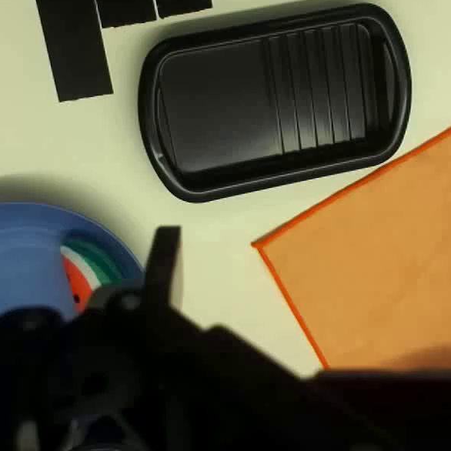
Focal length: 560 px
1. From where this photo was taken, how far away is the black plate?
around 54.2 centimeters
2. How long is it, the black plate?
around 25.3 centimeters
3. the black plate how wide
around 15.1 centimeters
